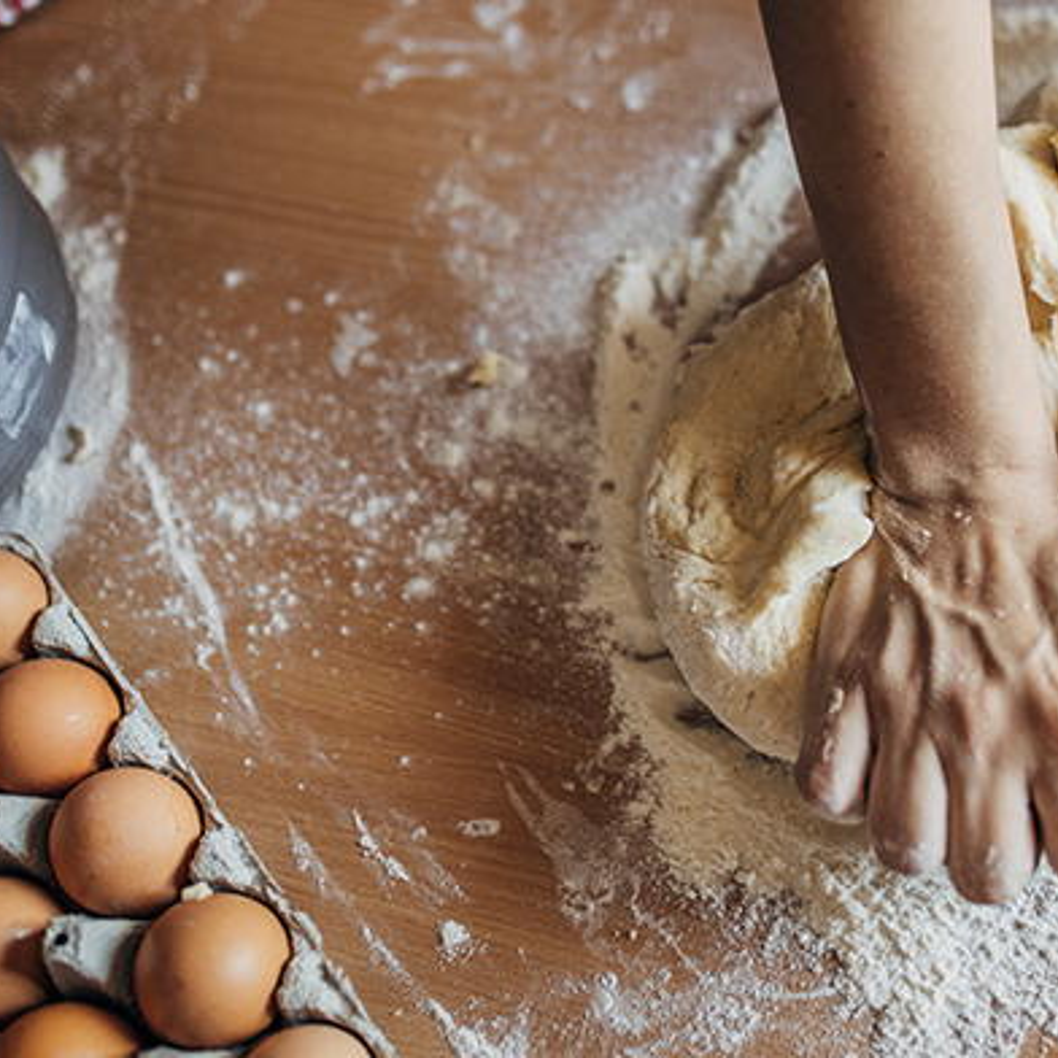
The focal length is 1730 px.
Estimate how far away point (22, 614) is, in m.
0.573
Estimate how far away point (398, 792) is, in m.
0.597
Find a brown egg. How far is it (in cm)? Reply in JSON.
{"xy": [211, 970], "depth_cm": 50.8}
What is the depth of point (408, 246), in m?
0.691
